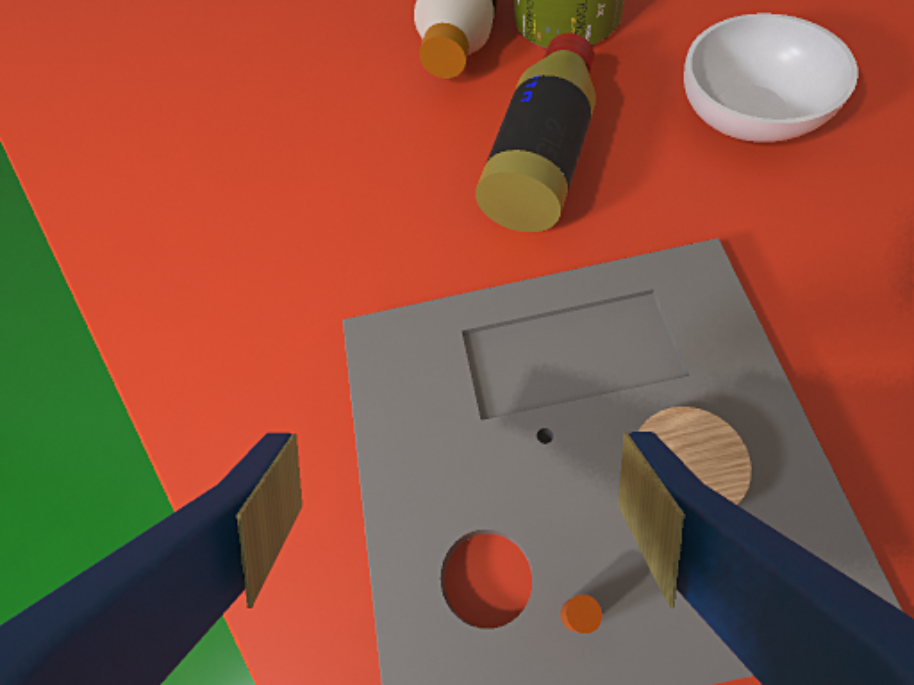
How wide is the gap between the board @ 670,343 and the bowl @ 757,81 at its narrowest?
7 centimetres
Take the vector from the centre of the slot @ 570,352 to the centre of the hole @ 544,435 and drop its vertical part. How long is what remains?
4 centimetres
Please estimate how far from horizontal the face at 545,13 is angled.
90°
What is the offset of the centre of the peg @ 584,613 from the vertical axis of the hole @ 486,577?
4 centimetres
